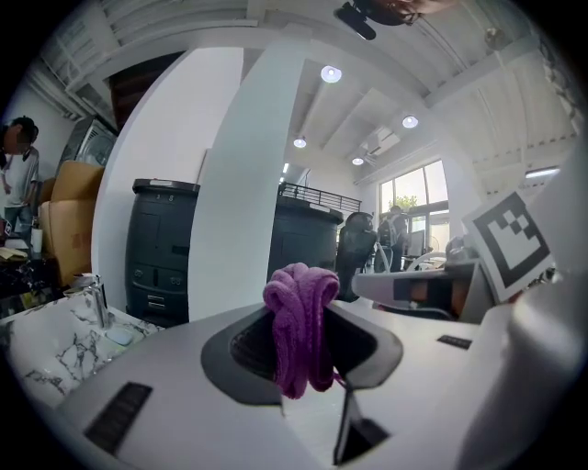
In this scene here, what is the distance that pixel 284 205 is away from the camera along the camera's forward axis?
64.3 centimetres

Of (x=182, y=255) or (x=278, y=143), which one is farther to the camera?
(x=182, y=255)

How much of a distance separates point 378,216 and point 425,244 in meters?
4.601

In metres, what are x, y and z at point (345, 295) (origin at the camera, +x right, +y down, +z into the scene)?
(0.446, 0.551, 1.152)

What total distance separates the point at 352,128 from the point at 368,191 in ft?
10.180

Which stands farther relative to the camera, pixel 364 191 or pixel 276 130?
pixel 364 191

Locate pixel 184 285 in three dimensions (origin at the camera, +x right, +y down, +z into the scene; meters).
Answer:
(-0.558, 0.255, 0.560)

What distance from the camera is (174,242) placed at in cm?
54.8

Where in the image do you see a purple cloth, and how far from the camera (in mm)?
(299, 326), 80 mm

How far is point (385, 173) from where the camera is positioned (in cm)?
522.1

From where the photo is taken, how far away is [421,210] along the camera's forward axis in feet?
13.204

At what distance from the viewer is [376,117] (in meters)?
3.658

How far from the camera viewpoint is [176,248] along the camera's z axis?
0.553 m

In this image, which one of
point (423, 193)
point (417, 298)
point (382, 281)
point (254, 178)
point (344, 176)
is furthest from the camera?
point (344, 176)

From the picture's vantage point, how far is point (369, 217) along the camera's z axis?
1.187 meters

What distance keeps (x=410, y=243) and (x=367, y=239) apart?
163.0 centimetres

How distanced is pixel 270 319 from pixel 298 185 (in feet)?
20.615

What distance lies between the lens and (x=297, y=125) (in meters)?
4.676
